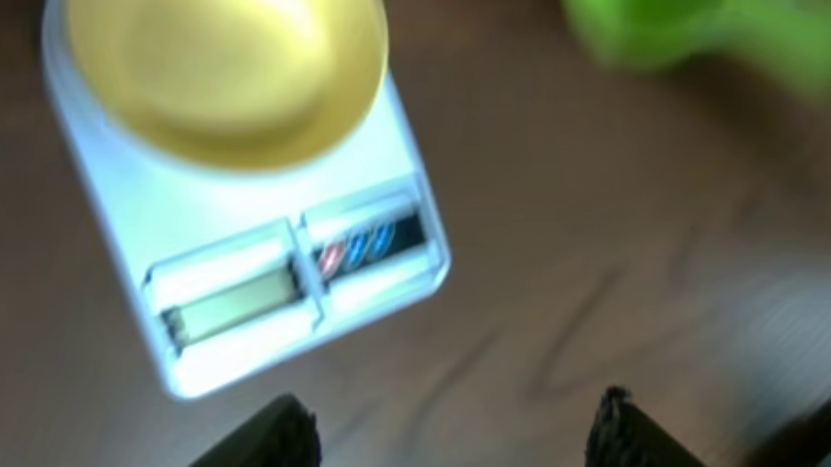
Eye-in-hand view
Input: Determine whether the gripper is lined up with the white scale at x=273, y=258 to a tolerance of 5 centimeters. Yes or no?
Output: No.
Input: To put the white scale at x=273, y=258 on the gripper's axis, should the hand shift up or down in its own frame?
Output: Down.
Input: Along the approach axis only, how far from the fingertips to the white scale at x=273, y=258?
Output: About 18 centimeters.
